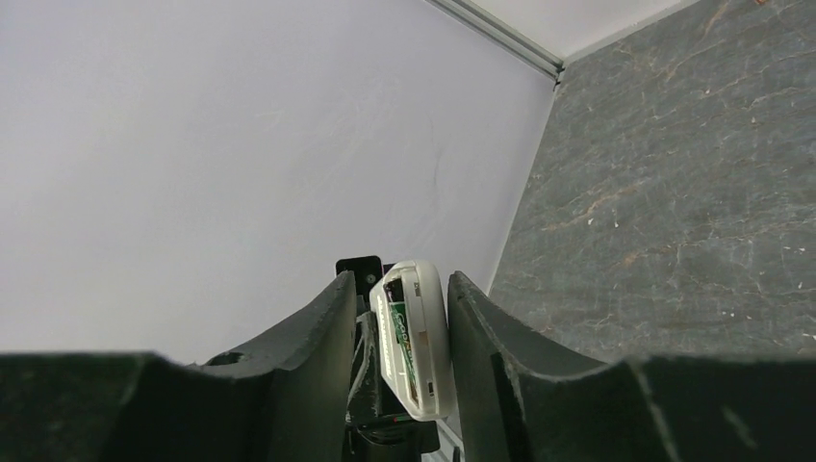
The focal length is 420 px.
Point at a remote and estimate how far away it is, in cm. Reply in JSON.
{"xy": [428, 322], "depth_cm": 13.8}
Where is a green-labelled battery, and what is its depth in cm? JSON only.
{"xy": [400, 339], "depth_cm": 15.2}
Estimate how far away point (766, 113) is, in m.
0.421
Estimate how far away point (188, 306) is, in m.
0.650
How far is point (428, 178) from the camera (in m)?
0.786
